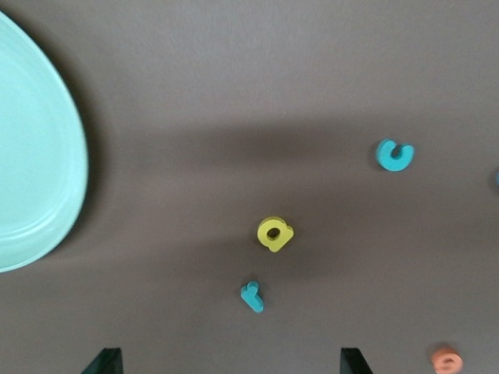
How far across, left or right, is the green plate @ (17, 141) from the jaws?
0.16 metres to the left

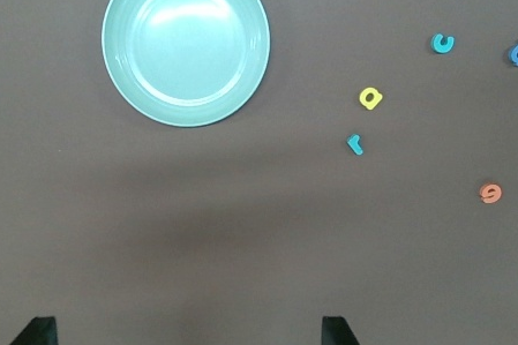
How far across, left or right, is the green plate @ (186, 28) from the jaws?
0.03 metres to the left

